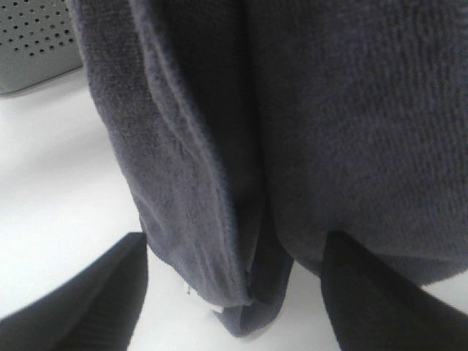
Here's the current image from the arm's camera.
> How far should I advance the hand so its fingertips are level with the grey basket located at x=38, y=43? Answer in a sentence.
In the gripper's forward direction, the gap from the tips to the grey basket located at x=38, y=43 measures 25.4 centimetres.
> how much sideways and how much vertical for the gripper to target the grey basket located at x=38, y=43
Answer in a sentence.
For a straight-on approach to the grey basket located at x=38, y=43, shift the end effector 17.2 centimetres to the left and 5.4 centimetres up.
